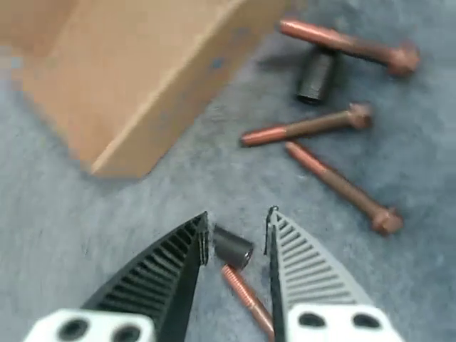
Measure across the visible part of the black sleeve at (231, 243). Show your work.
Physical span ≈ 1.8 cm
Edge pixels: (223, 260), (236, 234)
Apparent span = √((236 - 223)² + (260 - 234)²) = 29 px
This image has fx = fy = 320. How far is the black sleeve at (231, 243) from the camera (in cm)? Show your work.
Distance from the camera = focal length × physical span / apparent span = 320 × 1.8 / 29 = 19.9 cm
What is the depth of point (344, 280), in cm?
8.8
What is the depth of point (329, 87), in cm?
18.7
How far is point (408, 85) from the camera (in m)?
0.177
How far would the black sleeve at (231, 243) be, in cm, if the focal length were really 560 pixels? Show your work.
Distance from the camera = focal length × physical span / apparent span = 560 × 1.8 / 29 = 34.8 cm
